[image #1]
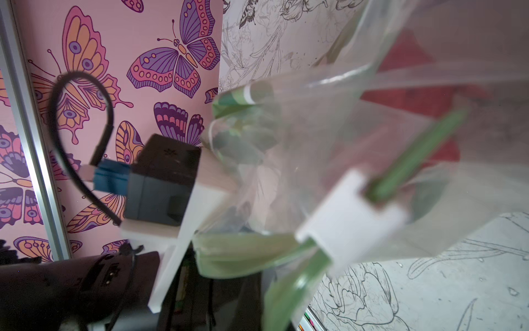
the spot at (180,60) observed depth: 51 centimeters
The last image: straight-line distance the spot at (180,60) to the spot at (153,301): 55 centimeters
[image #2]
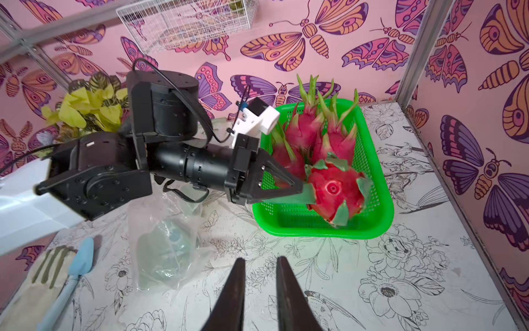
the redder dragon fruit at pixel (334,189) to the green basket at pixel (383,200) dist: 15 centimeters
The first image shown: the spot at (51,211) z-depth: 46 centimeters
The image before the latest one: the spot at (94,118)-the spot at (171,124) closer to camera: the spot at (94,118)
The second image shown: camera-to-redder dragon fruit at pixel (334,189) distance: 27 centimeters
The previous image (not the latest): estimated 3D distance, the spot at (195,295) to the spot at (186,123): 54 centimeters
